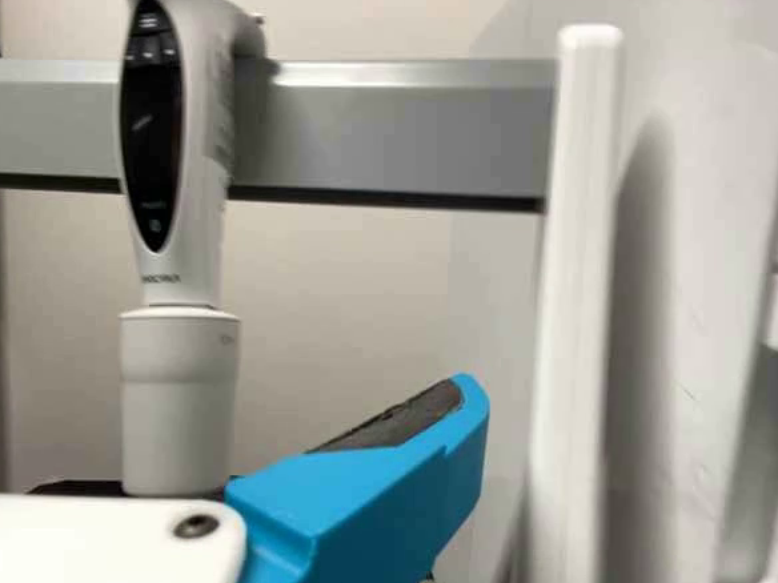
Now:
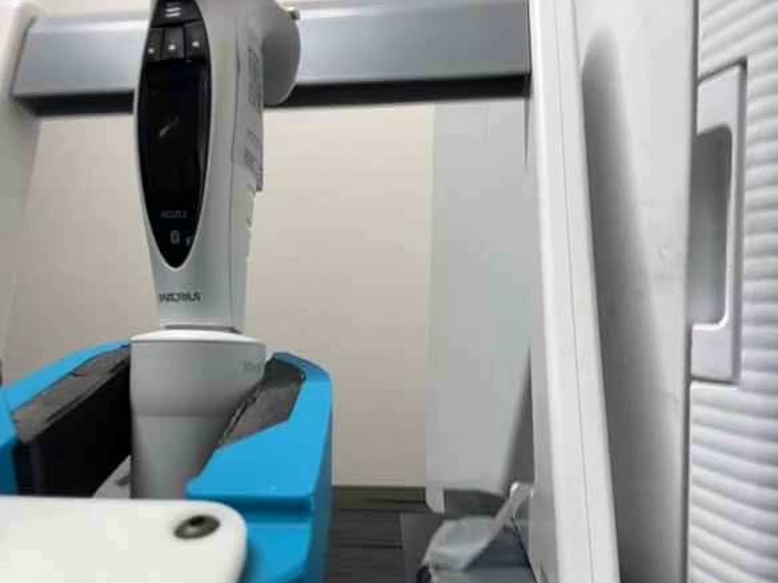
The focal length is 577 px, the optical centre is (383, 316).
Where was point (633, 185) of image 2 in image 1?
[671, 357]
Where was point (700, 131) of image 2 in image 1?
[769, 343]
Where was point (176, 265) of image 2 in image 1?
moved
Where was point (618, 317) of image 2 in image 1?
[633, 511]
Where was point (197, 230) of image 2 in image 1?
moved
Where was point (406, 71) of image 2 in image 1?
[388, 178]
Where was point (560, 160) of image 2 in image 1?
[572, 338]
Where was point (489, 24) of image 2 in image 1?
[502, 120]
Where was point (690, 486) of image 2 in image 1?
out of view
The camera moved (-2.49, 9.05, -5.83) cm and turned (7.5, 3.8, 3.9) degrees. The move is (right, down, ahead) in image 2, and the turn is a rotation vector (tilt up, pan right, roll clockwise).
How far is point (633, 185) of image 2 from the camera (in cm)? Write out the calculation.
Match in image 1: (671, 357)
Lens distortion: small
Corrected for the turn = (671, 357) rotated by (-7.5, -3.8, -3.9) degrees = (633, 413)
Disparity in y = 413 - 185 = 228 px
Pixels from centre = 413 - 316 = 97 px
Depth = (focal length * move down - pixels from centre * move ahead) / disparity = (577 * 9.05 - 97 * (-5.83)) / 228 = (5221.85 - (-565.51)) / 228 = 5787.36 / 228 = 25.4 cm
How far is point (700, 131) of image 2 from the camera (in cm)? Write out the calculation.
Match in image 1: (769, 343)
Lens distortion: small
Corrected for the turn = (769, 343) rotated by (-7.5, -3.8, -3.9) degrees = (723, 392)
Disparity in y = 392 - 131 = 261 px
Pixels from centre = 392 - 316 = 76 px
Depth = (focal length * move down - pixels from centre * move ahead) / disparity = (577 * 9.05 - 76 * (-5.83)) / 261 = (5221.85 - (-443.08)) / 261 = 5664.93 / 261 = 21.7 cm
